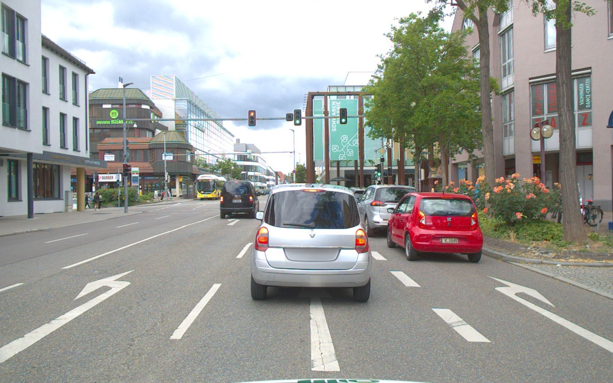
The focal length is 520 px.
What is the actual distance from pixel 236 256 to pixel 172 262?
150 centimetres

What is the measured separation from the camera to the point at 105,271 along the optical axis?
936 cm

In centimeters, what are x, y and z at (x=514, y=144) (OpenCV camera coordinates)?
(1224, -253, 3105)

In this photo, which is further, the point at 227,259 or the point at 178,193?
the point at 178,193

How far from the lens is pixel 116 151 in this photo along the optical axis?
7270 centimetres

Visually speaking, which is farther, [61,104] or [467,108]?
[61,104]

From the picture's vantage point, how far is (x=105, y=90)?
78.9 metres

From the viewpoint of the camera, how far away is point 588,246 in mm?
12229

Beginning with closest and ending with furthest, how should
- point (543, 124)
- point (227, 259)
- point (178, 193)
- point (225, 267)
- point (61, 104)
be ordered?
1. point (225, 267)
2. point (227, 259)
3. point (543, 124)
4. point (61, 104)
5. point (178, 193)

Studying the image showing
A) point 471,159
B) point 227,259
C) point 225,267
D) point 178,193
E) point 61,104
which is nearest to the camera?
point 225,267

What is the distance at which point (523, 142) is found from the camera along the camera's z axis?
97.5 ft

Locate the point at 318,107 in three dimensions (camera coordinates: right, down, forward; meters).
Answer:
(0.91, -9.79, 64.95)

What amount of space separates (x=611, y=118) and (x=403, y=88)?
8415mm

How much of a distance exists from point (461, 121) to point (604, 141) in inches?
319

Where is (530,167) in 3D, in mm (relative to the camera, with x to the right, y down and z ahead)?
(12520, -1146, 29446)

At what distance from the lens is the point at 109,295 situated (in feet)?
23.7

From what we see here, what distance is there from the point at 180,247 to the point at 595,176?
22995 millimetres

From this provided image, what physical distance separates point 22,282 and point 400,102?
1819 cm

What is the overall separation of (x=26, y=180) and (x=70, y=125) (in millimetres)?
7078

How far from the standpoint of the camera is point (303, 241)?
666 cm

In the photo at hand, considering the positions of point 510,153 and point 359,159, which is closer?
point 510,153

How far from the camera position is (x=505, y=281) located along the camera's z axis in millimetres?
8922

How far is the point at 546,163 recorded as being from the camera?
20.4m
